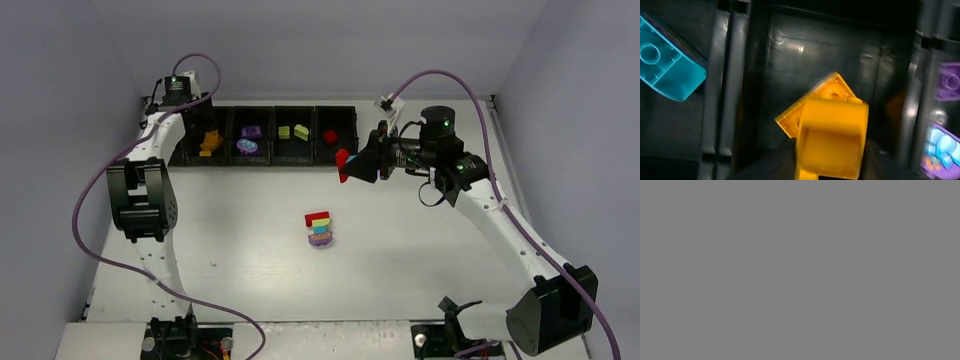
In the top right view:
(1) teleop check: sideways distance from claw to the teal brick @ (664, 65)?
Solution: left: 0.114 m
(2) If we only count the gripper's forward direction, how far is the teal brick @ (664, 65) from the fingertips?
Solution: 0.053 m
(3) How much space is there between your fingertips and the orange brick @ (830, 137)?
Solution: 0.023 m
